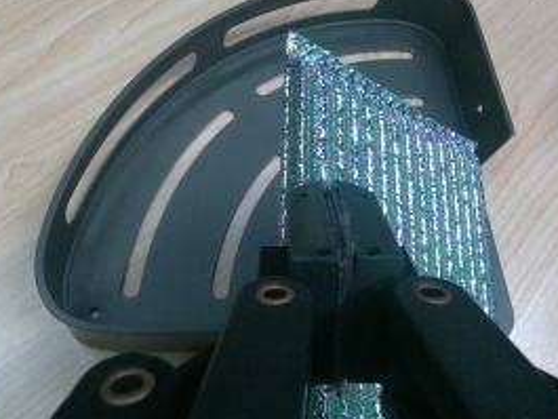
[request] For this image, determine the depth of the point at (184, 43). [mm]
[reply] 228 millimetres.
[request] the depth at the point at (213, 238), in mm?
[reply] 224 millimetres.
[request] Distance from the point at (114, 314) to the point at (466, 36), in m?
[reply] 0.261 metres.
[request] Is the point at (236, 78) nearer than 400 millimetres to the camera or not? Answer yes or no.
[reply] Yes.
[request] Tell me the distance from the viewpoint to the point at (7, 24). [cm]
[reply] 25.9 centimetres.
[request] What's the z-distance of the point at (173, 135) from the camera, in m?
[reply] 0.245 metres.
